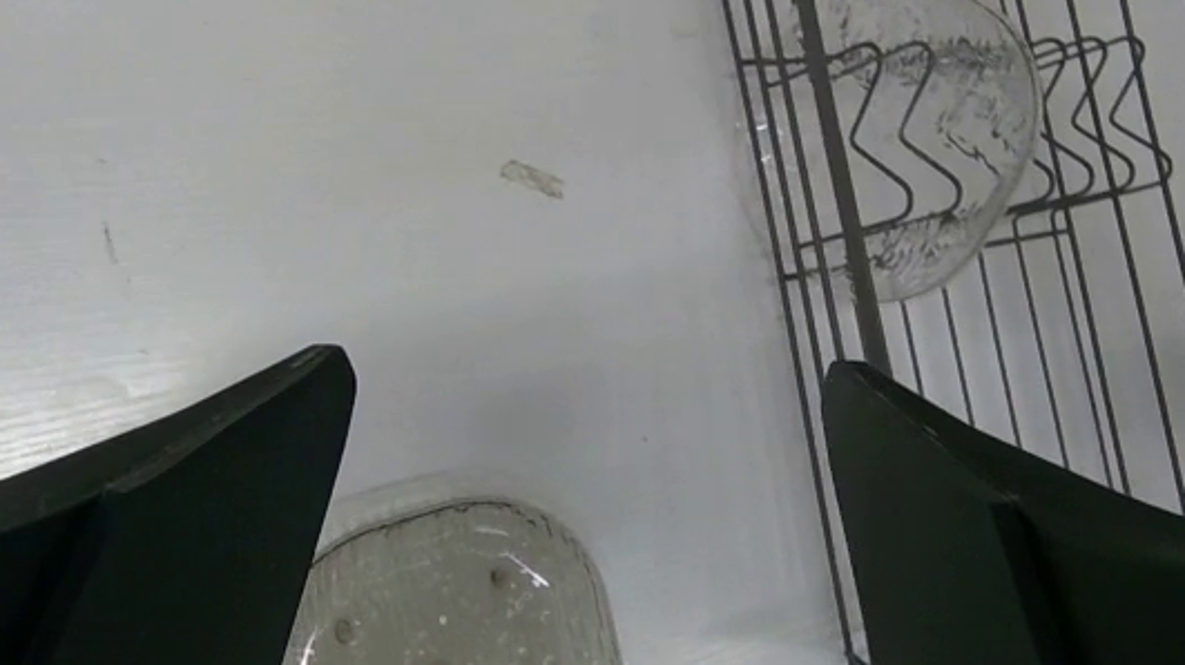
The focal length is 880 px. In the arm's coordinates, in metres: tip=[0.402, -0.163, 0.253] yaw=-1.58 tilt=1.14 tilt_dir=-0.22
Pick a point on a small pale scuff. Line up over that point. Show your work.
Small pale scuff: at (521, 175)
Spot straight below the gripper: (373, 423)
Error right in the image: about 0.058 m
Error up in the image: about 0.114 m
Image right, in the arm's axes = (cos(yaw), sin(yaw)) = (cos(-1.58), sin(-1.58)) = (-0.009, -1.000)
Image up, in the arm's axes = (-sin(yaw), cos(yaw)) = (1.000, -0.009)
Move = error right * image right + error up * image up = 0.058 * (-0.009, -1.000) + 0.114 * (1.000, -0.009) = (0.113, -0.059) m
New position = tip + move = (0.402, -0.163) + (0.113, -0.059) = (0.515, -0.222) m
Distance to move = sqrt(0.113^2 + (-0.059)^2) = 0.127 m
Lined up to begin with (within 0.02 m)? 0.127 >= 0.02, so no
